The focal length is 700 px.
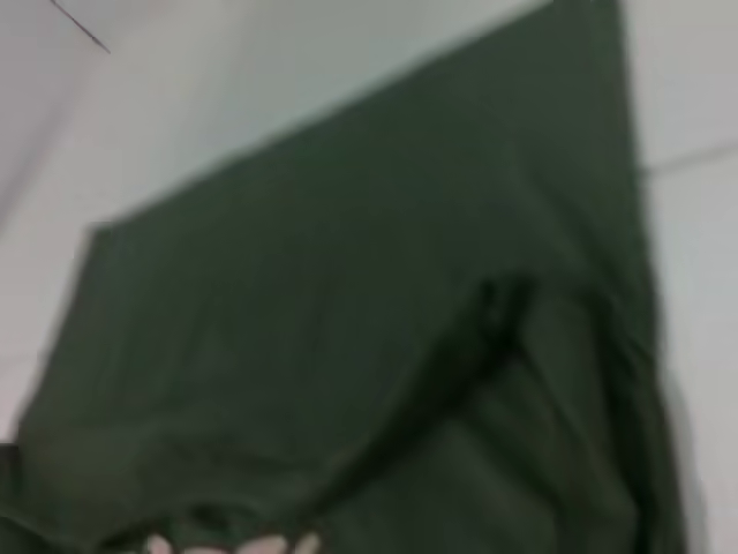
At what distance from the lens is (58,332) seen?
0.628 metres

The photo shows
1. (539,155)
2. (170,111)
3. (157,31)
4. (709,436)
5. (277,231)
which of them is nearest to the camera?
(709,436)

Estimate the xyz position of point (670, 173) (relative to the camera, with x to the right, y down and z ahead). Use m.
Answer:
(0.141, -0.051, 0.339)

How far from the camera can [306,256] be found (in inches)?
18.73

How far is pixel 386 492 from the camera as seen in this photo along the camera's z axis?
33.4cm

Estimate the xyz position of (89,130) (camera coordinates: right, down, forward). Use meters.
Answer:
(-0.363, -0.188, 0.892)

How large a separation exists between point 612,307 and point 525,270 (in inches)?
2.13

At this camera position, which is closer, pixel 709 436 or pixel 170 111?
pixel 709 436

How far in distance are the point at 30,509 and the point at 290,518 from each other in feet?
0.814

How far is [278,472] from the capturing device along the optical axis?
382 millimetres

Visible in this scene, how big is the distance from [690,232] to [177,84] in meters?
0.642

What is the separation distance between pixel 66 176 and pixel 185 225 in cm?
33.3

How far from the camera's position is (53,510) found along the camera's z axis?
483 mm

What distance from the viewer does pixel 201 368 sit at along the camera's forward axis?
0.475 meters

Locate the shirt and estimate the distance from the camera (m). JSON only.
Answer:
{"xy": [347, 313], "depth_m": 0.419}

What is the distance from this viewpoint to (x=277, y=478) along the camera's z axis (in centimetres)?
38.0

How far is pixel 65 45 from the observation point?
0.992m
